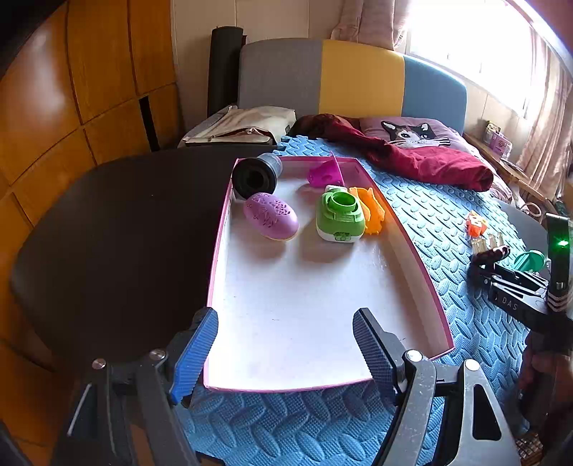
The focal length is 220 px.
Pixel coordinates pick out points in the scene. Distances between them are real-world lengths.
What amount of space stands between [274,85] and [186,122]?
736mm

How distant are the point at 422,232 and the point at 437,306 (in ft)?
0.443

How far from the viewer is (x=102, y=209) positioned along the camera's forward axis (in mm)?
332

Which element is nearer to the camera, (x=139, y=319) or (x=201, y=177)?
(x=139, y=319)

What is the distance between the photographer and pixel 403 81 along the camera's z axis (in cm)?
64.4

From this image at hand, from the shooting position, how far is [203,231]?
10.58 inches

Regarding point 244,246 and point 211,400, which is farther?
point 244,246

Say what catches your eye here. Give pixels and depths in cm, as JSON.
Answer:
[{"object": "blue foam mat", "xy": [448, 229], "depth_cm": 26.1}, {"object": "magenta cup", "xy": [327, 174], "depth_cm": 27.8}, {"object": "dark round table", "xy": [118, 244], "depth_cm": 26.3}, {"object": "pink-rimmed white tray", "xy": [304, 308], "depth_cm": 18.2}, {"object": "black cylinder", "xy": [256, 175], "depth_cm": 25.7}, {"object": "cat pillow", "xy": [412, 134], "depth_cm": 62.6}]

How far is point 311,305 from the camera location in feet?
0.603

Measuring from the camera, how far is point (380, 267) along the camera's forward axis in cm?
21.1

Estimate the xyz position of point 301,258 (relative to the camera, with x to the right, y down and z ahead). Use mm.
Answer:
(17, 8, 218)

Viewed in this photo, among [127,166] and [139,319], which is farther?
[127,166]

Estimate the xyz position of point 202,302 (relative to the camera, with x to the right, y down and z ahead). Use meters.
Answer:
(-0.080, 0.051, 0.199)

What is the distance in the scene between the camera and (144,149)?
88.3 cm

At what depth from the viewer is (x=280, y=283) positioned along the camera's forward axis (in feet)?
0.651

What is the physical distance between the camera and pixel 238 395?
13.5cm

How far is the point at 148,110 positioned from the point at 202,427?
1.278 m

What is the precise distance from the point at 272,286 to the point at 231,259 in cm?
5.1
